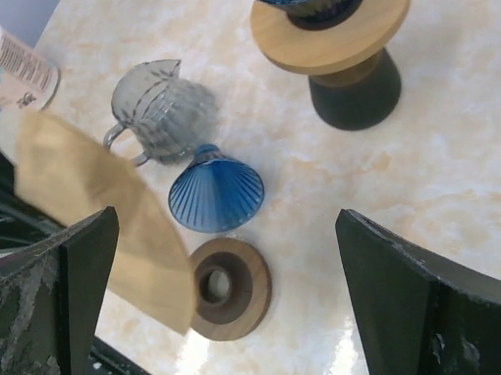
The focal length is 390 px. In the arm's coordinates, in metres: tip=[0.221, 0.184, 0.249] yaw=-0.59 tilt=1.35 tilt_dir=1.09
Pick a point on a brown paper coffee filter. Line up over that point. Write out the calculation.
Brown paper coffee filter: pixel (70, 177)
Where the gripper would land: (345, 292)
Gap right in the image ≈ -0.062 m
Gap up in the image ≈ 0.020 m
Image right, in the arm's axes = (cos(yaw), sin(yaw)) = (cos(-0.59), sin(-0.59)) = (0.831, -0.556)
Image up, in the arm's axes = (-sin(yaw), cos(yaw)) = (0.556, 0.831)
Move = gap right × image right + gap up × image up = -0.062 × (0.831, -0.556) + 0.020 × (0.556, 0.831) = (-0.040, 0.051) m
New position = tip + move = (0.221, 0.184) + (-0.040, 0.051) = (0.181, 0.235) m
Length of the move = √((-0.040)² + 0.051²) = 0.065 m
Lined up to begin with (within 0.02 m)? 0.065 ≥ 0.02, so no
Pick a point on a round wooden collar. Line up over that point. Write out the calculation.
Round wooden collar: pixel (227, 316)
Where the gripper would land: (345, 292)
Gap right in the image ≈ -0.111 m
Gap up in the image ≈ -0.017 m
Image right, in the arm's axes = (cos(yaw), sin(yaw)) = (cos(-0.59), sin(-0.59)) = (0.831, -0.556)
Image up, in the arm's axes = (-sin(yaw), cos(yaw)) = (0.556, 0.831)
Move = gap right × image right + gap up × image up = -0.111 × (0.831, -0.556) + (-0.017) × (0.556, 0.831) = (-0.102, 0.048) m
New position = tip + move = (0.221, 0.184) + (-0.102, 0.048) = (0.119, 0.232) m
Length of the move = √((-0.102)² + 0.048²) = 0.113 m
Lined up to begin with (within 0.02 m)? 0.113 ≥ 0.02, so no
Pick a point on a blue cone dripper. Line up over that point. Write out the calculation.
Blue cone dripper: pixel (218, 193)
Where the gripper would land: (345, 292)
Gap right in the image ≈ -0.118 m
Gap up in the image ≈ 0.106 m
Image right, in the arm's axes = (cos(yaw), sin(yaw)) = (cos(-0.59), sin(-0.59)) = (0.831, -0.556)
Image up, in the arm's axes = (-sin(yaw), cos(yaw)) = (0.556, 0.831)
Move = gap right × image right + gap up × image up = -0.118 × (0.831, -0.556) + 0.106 × (0.556, 0.831) = (-0.039, 0.154) m
New position = tip + move = (0.221, 0.184) + (-0.039, 0.154) = (0.182, 0.338) m
Length of the move = √((-0.039)² + 0.154²) = 0.159 m
Lined up to begin with (within 0.02 m)? 0.159 ≥ 0.02, so no
